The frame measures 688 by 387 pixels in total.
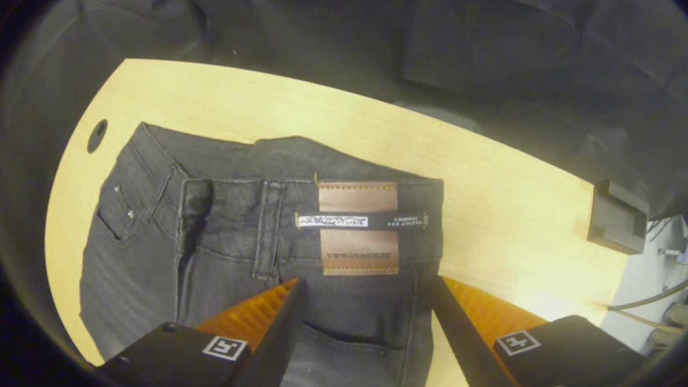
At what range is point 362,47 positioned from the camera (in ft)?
1.393

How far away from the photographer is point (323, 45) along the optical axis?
43.3cm

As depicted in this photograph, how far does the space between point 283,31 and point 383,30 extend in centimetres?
20.3

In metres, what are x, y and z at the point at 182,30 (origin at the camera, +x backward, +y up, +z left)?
(-0.404, 0.443, 0.421)

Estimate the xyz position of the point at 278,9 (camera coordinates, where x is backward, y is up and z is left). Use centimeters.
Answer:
(-34.3, 38.4, 13.4)

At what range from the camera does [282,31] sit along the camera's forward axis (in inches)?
15.87

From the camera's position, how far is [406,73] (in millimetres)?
485

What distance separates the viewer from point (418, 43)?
1.257 ft

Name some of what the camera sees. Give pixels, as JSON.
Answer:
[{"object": "light wooden table", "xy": [493, 158]}, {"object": "black box", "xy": [615, 218]}]

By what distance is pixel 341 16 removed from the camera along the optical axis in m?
0.347

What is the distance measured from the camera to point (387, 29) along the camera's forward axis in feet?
1.193

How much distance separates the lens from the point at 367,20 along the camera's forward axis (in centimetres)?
35.0
